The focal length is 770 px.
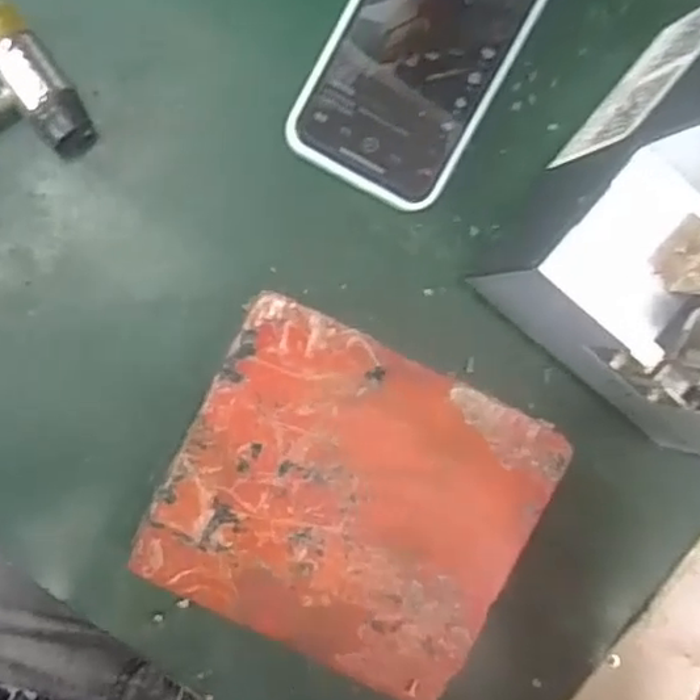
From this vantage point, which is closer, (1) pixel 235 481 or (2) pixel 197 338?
(1) pixel 235 481

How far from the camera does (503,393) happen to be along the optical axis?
1.250 ft

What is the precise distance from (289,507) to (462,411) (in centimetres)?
8.1

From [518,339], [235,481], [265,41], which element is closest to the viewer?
[235,481]

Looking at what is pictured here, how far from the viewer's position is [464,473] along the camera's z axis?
1.092ft

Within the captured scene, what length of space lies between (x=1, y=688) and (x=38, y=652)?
3.2 cm

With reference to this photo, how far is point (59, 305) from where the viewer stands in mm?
334

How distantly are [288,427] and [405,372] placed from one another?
0.053 metres

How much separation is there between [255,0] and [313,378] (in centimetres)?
16.9

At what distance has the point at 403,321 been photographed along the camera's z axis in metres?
0.367

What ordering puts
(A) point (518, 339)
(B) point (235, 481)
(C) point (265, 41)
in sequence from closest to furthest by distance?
(B) point (235, 481), (C) point (265, 41), (A) point (518, 339)

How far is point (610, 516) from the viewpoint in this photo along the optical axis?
0.398m

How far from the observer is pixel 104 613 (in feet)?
1.099

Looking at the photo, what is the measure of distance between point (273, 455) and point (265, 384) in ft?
0.096

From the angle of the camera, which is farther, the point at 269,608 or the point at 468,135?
the point at 468,135

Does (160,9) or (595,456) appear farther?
(595,456)

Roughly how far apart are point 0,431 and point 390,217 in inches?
7.90

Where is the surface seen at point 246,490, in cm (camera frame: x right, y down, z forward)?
(-4.3, 5.8, 31.3)

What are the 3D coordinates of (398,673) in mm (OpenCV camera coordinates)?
(19, 135, 328)

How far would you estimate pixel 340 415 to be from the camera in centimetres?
32.1

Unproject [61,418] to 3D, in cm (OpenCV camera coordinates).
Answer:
(-13.2, 3.2, 33.5)

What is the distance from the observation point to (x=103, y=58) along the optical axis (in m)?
0.334

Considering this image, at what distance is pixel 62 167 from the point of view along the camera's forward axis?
1.097 feet
